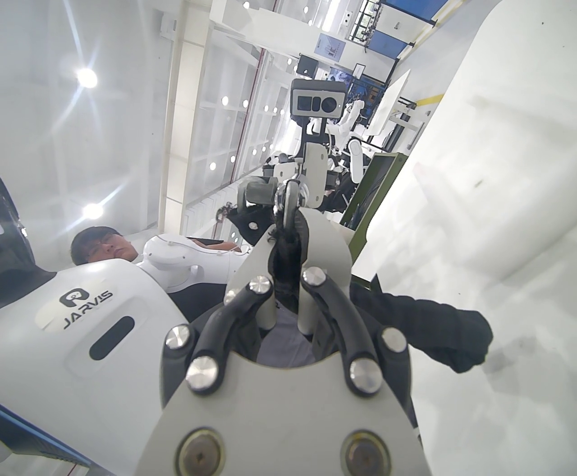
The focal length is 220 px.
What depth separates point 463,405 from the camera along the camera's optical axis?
0.629 feet

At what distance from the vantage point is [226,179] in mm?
6144

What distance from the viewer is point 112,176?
3627 millimetres

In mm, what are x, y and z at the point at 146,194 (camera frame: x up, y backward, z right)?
(728, -4394, -2907)

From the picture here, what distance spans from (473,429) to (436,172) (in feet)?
1.12

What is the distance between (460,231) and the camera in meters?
0.24

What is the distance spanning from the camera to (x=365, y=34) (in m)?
4.20

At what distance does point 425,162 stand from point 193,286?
0.61m

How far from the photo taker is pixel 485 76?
13.47 inches

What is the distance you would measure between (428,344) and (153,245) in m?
0.51

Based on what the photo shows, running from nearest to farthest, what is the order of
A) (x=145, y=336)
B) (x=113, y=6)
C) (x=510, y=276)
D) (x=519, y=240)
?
1. (x=519, y=240)
2. (x=510, y=276)
3. (x=145, y=336)
4. (x=113, y=6)

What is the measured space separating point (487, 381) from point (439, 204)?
210mm

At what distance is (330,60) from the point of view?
4.14 metres

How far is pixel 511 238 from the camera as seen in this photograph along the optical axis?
0.580 ft

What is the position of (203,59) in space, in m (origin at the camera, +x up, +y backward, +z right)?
(3.016, -3.674, -1.474)

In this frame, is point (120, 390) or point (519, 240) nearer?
point (519, 240)

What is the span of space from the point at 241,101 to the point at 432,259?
620.7 centimetres

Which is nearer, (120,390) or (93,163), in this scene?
(120,390)

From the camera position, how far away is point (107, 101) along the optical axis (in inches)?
121.30

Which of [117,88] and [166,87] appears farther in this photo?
[166,87]

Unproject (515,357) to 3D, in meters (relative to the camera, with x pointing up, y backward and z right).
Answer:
(-0.107, -0.165, 0.192)

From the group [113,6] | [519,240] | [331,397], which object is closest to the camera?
[331,397]

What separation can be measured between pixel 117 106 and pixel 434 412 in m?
4.67
